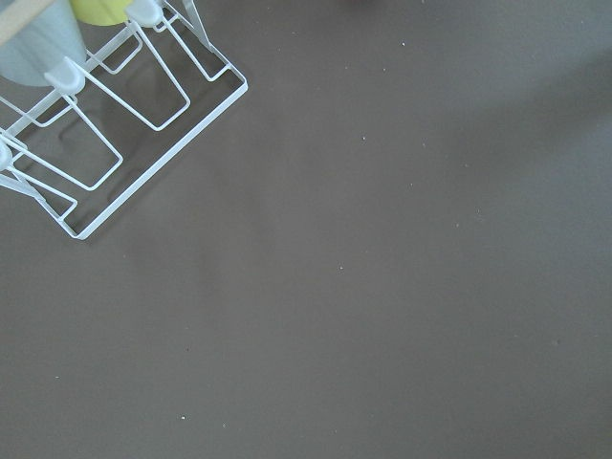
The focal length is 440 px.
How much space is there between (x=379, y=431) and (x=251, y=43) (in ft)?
1.324

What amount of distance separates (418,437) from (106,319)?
31.2cm

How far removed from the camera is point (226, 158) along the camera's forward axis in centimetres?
44.6

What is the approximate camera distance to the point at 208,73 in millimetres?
457

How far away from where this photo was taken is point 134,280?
428 mm

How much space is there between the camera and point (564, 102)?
0.454 metres

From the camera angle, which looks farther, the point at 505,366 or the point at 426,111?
the point at 426,111

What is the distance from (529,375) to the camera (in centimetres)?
41.7

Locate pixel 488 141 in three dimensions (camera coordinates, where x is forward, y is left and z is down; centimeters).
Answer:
(44.9, -18.3, -9.2)

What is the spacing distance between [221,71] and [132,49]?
0.098 meters

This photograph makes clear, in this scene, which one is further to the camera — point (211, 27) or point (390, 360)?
point (211, 27)

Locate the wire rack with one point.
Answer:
[123, 106]

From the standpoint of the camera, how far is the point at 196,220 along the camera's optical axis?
1.432 ft

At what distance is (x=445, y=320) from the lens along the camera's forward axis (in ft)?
1.390

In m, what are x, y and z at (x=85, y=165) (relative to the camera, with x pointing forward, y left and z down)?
(0.444, 0.220, -0.066)

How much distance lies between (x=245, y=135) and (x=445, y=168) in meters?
0.203

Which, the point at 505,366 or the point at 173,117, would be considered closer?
the point at 505,366

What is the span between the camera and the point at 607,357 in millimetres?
419
